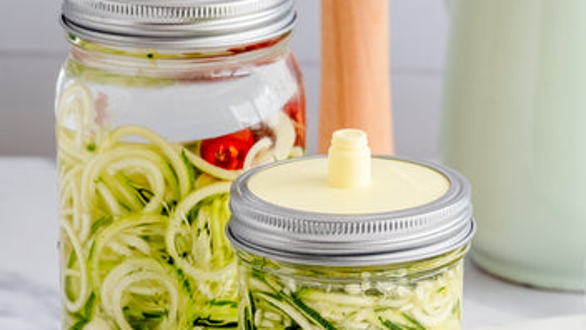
How far apart, point to point, are the tall glass mason jar at (167, 177) and the fermentation lid at (350, 212), in millimeters?

Around 105 mm

Measure longest side of the fermentation lid at (350, 212). Report lengths in millimeters.

Around 87 mm

